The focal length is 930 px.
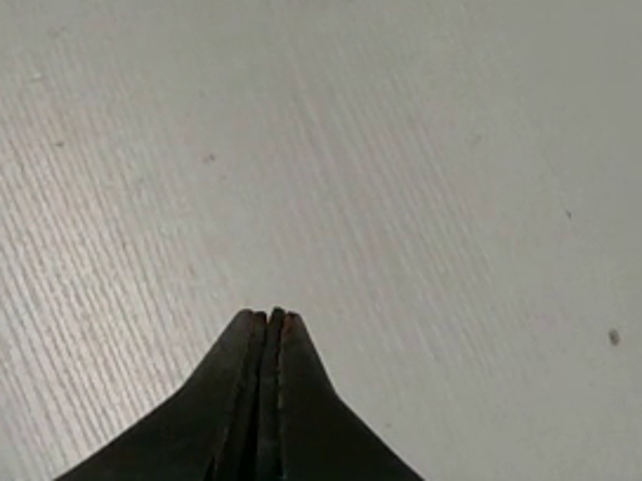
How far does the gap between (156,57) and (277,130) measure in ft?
0.171

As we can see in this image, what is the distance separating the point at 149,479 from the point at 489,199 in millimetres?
314

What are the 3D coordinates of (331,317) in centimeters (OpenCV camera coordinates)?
(0.4, 2.8, 34.3)

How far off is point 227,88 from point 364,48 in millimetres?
63

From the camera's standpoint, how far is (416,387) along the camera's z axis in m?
0.351

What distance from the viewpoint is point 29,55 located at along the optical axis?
31.9 centimetres

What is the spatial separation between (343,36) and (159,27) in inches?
2.98

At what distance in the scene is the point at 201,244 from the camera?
1.081 feet

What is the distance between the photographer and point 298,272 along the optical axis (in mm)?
342

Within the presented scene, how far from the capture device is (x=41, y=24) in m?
0.323

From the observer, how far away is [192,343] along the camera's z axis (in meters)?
0.320

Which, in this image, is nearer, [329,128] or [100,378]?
[100,378]

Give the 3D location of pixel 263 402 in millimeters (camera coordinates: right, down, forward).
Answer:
(-7, 19, 106)

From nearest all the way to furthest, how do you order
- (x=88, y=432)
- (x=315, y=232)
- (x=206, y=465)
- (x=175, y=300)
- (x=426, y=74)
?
(x=206, y=465)
(x=88, y=432)
(x=175, y=300)
(x=315, y=232)
(x=426, y=74)

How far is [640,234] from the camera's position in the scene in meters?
0.411

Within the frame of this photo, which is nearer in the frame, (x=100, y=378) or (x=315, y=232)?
(x=100, y=378)

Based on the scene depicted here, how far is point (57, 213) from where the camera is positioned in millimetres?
311

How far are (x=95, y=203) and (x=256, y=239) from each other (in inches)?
2.32

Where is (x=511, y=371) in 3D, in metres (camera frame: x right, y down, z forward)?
(0.075, 0.052, 0.369)

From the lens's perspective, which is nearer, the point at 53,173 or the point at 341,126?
the point at 53,173

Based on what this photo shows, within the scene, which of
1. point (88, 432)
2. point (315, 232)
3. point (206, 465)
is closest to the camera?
point (206, 465)

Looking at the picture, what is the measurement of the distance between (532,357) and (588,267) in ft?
0.166

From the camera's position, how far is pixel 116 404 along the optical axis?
0.306m
